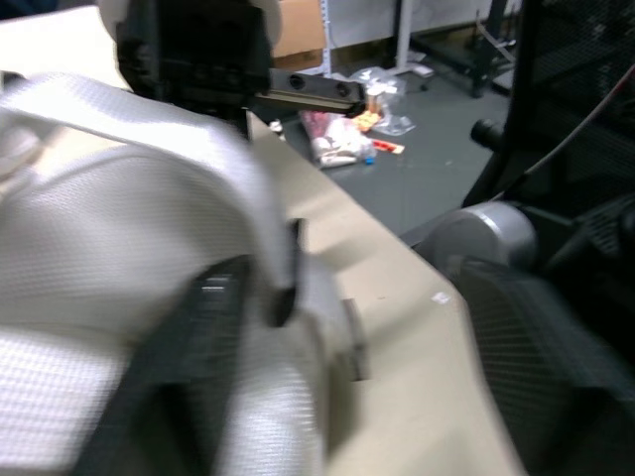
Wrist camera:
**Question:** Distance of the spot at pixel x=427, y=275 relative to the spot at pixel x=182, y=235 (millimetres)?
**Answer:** Around 113 millimetres, point to point.

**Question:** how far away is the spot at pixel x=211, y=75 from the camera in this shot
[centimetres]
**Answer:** Maybe 13.1 centimetres.

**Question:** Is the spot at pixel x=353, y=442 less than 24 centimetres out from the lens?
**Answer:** yes

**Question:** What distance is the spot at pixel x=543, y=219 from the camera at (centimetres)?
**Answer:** Close to 33.9 centimetres.

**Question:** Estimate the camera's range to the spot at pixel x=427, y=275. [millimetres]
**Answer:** Around 176 millimetres.

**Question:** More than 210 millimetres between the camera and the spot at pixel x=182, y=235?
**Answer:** no

